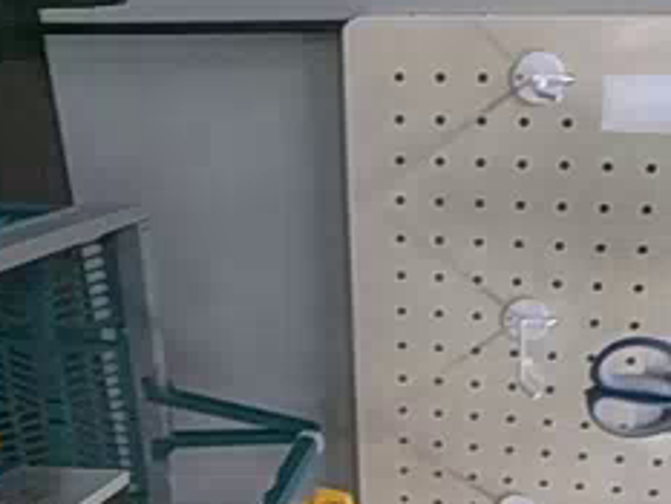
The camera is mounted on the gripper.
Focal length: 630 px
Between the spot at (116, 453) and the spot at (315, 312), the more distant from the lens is the spot at (315, 312).
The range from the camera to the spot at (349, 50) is 17 inches.
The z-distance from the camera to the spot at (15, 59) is 20 inches.
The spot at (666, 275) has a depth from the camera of 16 inches.
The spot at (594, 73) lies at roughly 15 inches from the camera.
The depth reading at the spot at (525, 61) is 16 inches.
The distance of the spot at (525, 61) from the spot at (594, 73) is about 2 inches.
